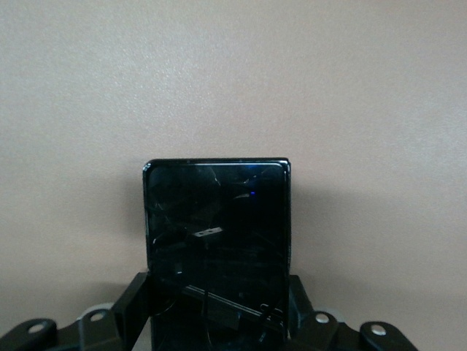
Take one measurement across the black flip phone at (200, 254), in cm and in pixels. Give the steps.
Real span ≈ 6.9 cm
Edges: (147, 255), (290, 254)
Apparent span = √((290 − 147)² + (255 − 254)²) = 143 px
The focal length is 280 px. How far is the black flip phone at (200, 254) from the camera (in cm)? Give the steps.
Distance from the camera = focal length × real span / apparent span = 280 × 6.9 / 143 = 13.5 cm
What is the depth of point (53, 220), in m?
0.15
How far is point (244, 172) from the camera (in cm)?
13.0
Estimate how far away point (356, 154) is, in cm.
16.4
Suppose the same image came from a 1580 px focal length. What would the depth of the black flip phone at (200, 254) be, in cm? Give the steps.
Distance from the camera = focal length × real span / apparent span = 1580 × 6.9 / 143 = 76.2 cm
